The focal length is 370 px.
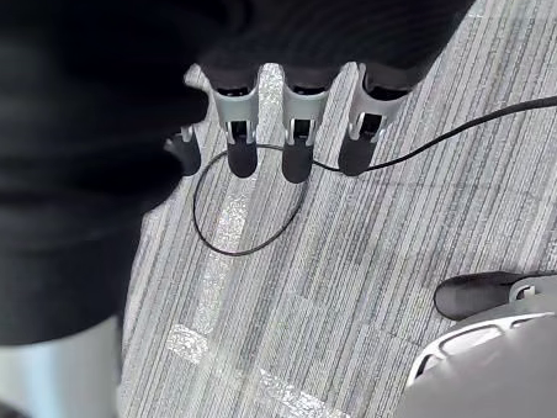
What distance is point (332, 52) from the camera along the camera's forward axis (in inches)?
3.32

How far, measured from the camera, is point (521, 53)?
2.083 feet

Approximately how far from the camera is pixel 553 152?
2.006 feet

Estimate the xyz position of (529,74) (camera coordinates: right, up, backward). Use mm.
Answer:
(382, 204, -628)

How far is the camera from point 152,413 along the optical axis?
28.80 inches

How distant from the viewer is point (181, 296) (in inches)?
29.44

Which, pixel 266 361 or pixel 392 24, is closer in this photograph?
pixel 392 24

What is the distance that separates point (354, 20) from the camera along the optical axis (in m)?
0.074

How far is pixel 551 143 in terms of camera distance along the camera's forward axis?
24.17 inches

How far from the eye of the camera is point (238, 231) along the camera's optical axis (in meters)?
0.730

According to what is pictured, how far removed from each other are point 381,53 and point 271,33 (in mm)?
27

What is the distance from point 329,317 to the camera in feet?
2.152

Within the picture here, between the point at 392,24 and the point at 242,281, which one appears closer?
the point at 392,24

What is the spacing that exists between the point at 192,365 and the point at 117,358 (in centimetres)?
71.1

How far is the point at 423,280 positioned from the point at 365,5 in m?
0.614

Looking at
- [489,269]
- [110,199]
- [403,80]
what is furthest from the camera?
[489,269]

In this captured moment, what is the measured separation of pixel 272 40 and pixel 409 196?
0.612 metres

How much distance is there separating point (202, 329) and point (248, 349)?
4.06 inches

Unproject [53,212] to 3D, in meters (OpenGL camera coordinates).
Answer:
(-0.036, -0.001, -0.057)

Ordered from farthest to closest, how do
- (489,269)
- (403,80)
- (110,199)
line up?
(489,269) > (403,80) > (110,199)

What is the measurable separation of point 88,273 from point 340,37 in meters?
0.066

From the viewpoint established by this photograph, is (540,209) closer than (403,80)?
No

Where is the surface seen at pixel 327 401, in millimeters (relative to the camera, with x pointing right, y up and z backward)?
(85, -337, -640)
